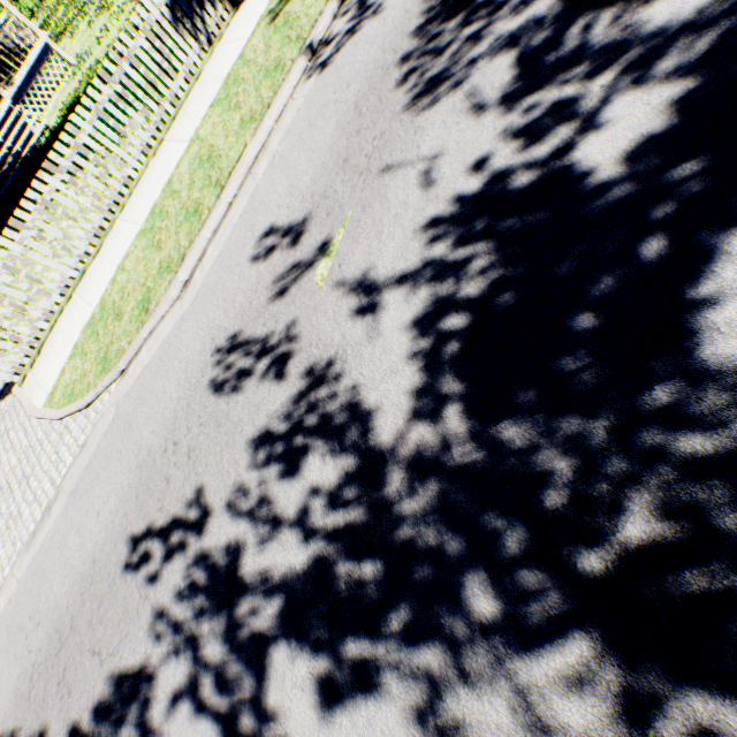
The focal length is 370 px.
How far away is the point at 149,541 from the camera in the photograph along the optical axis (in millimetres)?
4129

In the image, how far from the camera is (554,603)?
225cm

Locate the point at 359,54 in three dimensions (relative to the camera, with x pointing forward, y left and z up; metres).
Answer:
(5.08, 0.12, 4.32)

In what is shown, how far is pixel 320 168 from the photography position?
472 cm

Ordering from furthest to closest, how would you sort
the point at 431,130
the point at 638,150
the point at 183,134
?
the point at 183,134 → the point at 431,130 → the point at 638,150

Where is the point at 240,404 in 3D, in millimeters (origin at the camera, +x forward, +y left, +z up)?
(4098, 1428, -403)

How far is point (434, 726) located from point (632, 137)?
14.5ft

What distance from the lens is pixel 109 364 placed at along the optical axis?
5613mm

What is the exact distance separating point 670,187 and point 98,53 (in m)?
18.4

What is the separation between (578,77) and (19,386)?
390 inches

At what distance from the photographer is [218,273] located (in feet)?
16.9

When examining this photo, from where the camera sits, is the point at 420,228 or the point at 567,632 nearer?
the point at 567,632

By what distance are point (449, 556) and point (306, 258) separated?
11.1 feet

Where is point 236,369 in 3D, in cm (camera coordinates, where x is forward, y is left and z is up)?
(431, 154, -1)

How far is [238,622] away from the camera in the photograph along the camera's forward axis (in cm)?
326

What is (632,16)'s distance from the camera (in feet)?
10.5

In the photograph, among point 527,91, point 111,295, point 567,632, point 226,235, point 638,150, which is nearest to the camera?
point 567,632

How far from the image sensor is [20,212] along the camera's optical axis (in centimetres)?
641

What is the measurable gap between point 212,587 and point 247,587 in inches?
17.6

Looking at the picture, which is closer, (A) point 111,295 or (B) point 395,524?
(B) point 395,524

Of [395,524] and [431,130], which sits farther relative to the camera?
[431,130]

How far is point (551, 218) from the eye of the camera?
299cm

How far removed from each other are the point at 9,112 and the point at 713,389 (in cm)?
2086
